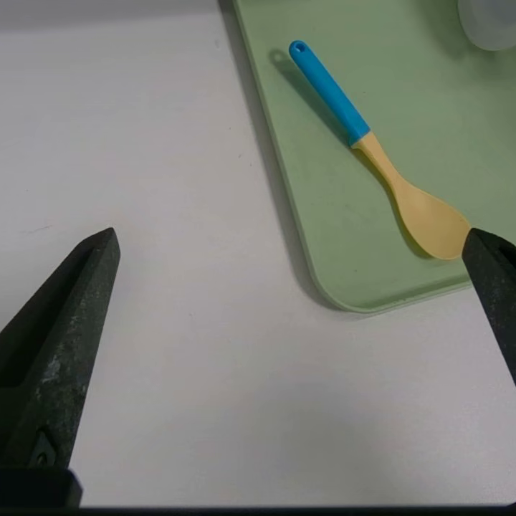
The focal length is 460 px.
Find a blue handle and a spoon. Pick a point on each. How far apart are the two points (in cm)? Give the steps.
Blue handle: at (306, 59), depth ≈ 30.6 cm
Spoon: at (436, 224), depth ≈ 31.9 cm
Offset in the image plane ≈ 14.2 cm
Depth offset = 31.9 - 30.6 = 1.3 cm
Distance = sqrt(offset in the image plane^2 + depth offset^2) = sqrt(14.2^2 + 1.3^2) = 14.3 cm
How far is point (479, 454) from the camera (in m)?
0.300
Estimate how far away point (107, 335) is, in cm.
26.2
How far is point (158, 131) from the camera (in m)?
0.293
